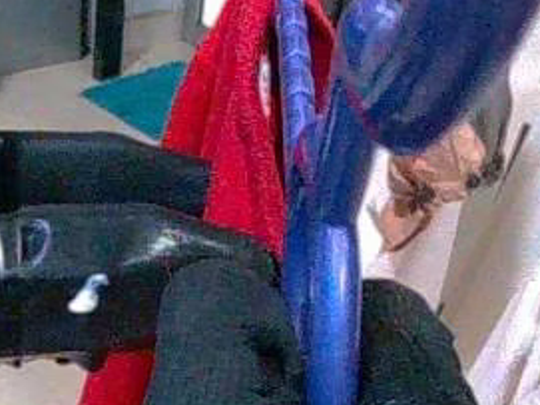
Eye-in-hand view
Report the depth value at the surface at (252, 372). approximately 0.068 meters
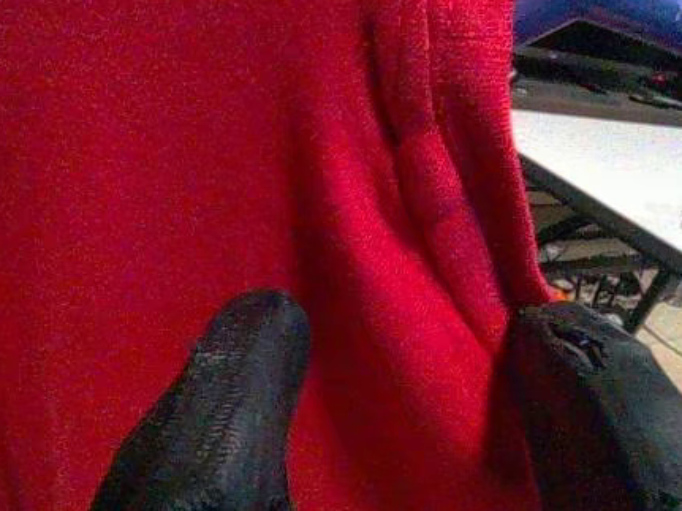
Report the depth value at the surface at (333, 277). approximately 0.102 meters
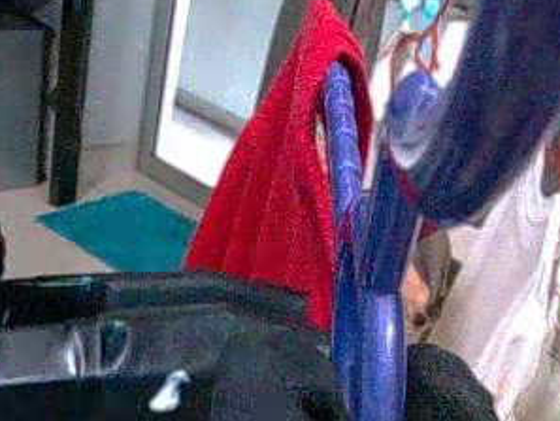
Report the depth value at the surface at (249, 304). approximately 0.143 meters
